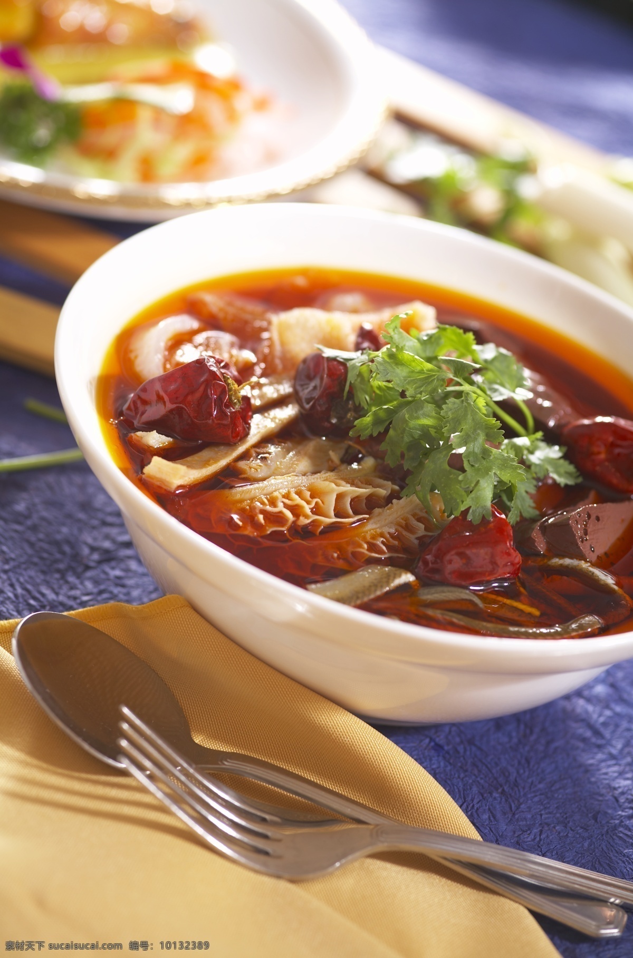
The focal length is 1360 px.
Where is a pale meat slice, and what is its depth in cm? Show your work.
Pixel: (290, 502)
Opposite edges: (185, 517), (394, 489)
Apparent size = √((394 − 185)² + (517 − 489)²) = 211 px
True size ≈ 6.7 cm
Depth = focal length × true size ÷ apparent size = 1360 × 6.7 ÷ 211 = 43.2 cm
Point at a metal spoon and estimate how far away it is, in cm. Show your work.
Pixel: (111, 684)
Opposite edges: (12, 638), (309, 816)
Apparent size = √((309 − 12)² + (816 − 638)²) = 346 px
True size ≈ 10.0 cm
Depth = focal length × true size ÷ apparent size = 1360 × 10.0 ÷ 346 = 39.3 cm
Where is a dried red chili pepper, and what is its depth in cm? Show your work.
Pixel: (192, 403)
Opposite edges: (126, 402), (249, 405)
Apparent size = √((249 − 126)² + (405 − 402)²) = 123 px
True size ≈ 3.9 cm
Depth = focal length × true size ÷ apparent size = 1360 × 3.9 ÷ 123 = 43.1 cm
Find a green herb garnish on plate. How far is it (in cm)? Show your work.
Pixel: (454, 420)
Opposite edges: (326, 351), (537, 514)
Apparent size = √((537 − 326)² + (514 − 351)²) = 267 px
True size ≈ 8.5 cm
Depth = focal length × true size ÷ apparent size = 1360 × 8.5 ÷ 267 = 43.3 cm
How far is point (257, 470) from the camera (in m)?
0.44
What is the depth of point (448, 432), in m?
0.42
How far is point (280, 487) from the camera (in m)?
0.43
